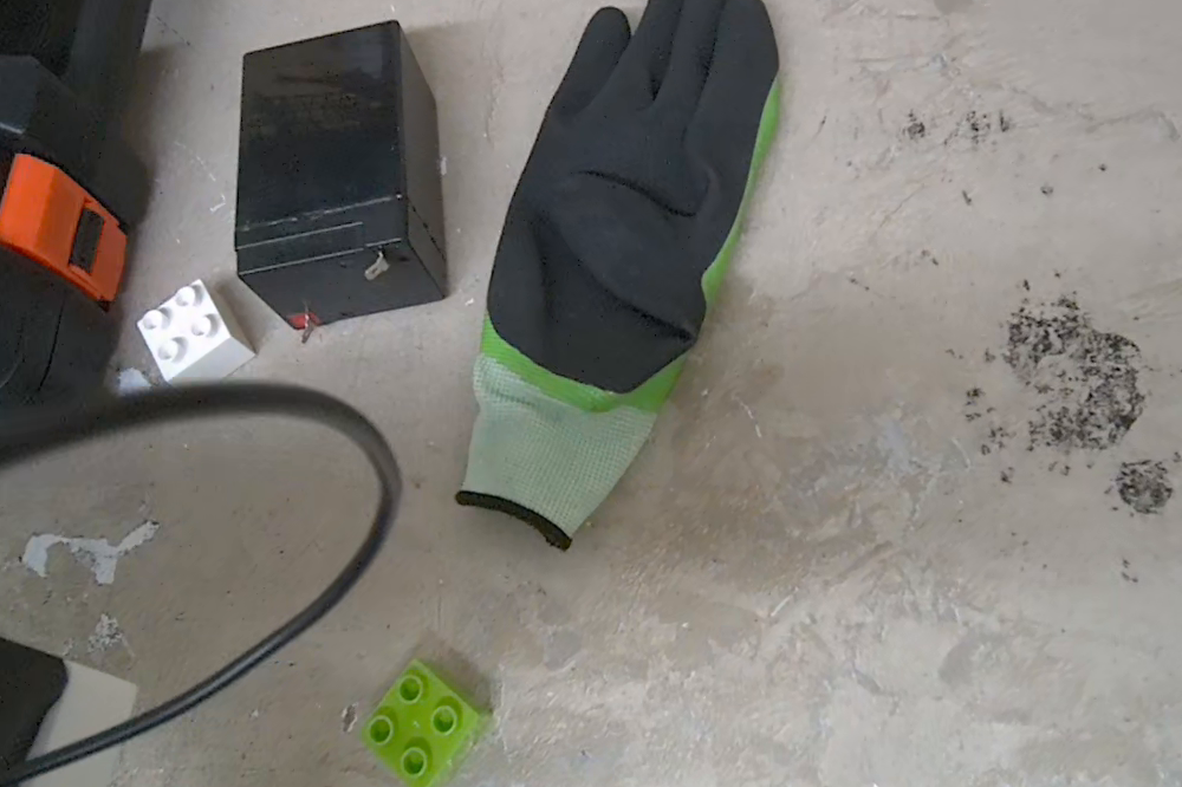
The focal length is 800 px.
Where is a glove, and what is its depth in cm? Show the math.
Location: (668, 99)
Edges: (511, 205), (722, 280)
Apparent size = √((722 - 511)² + (280 - 205)²) = 224 px
Physical size ≈ 9.3 cm
Distance = focal length · physical size / apparent size = 800 · 9.3 / 224 = 33.2 cm
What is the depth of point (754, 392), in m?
0.314
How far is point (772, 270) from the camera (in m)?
0.327
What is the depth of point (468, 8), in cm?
38.4
